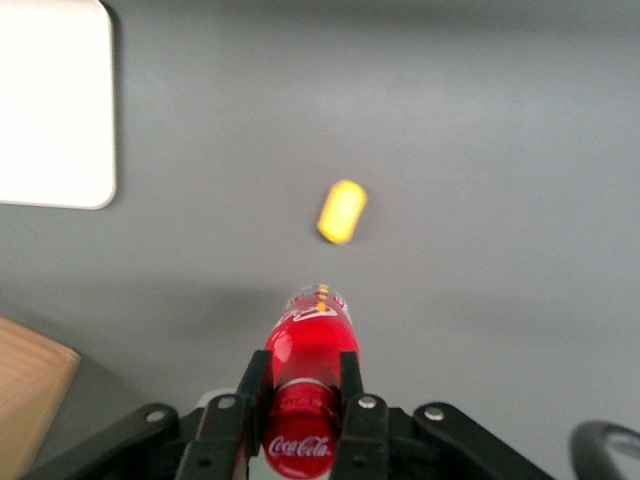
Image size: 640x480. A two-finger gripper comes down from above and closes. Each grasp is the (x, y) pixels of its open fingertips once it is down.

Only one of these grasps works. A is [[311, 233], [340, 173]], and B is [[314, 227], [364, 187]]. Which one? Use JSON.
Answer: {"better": "B", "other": "slips"}

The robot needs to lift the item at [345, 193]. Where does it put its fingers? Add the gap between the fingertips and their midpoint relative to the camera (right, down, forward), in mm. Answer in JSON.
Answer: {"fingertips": [[320, 201], [360, 219]], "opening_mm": 60, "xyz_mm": [22, -40, 522]}

